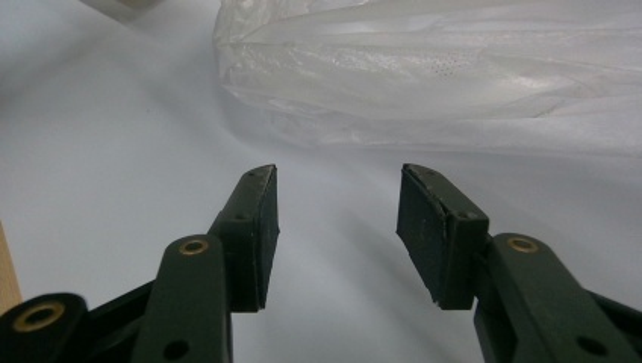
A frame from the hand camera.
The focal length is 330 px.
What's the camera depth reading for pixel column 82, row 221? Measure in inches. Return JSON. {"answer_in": 7.4}
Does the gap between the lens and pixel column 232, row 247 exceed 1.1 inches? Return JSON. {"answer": true}
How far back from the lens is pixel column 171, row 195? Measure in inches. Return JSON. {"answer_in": 7.1}
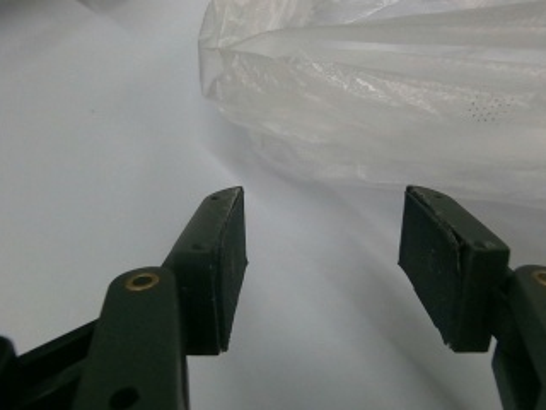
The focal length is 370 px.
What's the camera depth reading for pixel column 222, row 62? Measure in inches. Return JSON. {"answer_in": 5.7}
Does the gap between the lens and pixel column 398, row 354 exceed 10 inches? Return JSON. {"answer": false}
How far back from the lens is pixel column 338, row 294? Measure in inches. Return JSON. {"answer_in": 5.3}
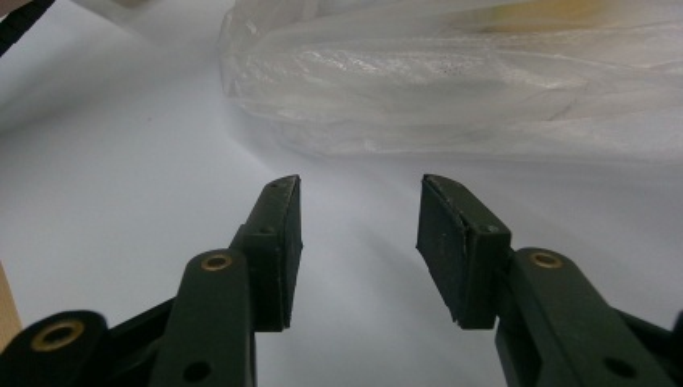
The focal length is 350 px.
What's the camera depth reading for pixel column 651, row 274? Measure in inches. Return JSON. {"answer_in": 4.6}
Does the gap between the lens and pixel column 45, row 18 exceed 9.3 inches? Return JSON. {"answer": true}
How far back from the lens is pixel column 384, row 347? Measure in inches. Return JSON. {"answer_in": 5.0}
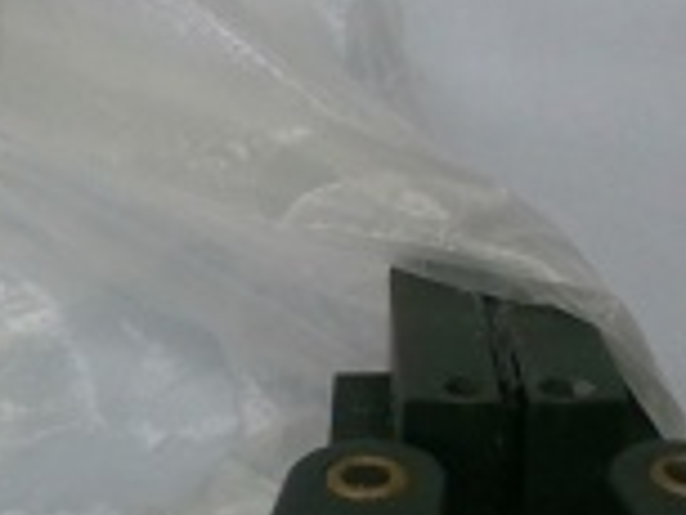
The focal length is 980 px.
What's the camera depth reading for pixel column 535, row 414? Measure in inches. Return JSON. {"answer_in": 3.0}
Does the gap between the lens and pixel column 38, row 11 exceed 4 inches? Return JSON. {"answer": true}
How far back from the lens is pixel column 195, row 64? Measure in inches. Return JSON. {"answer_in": 5.7}
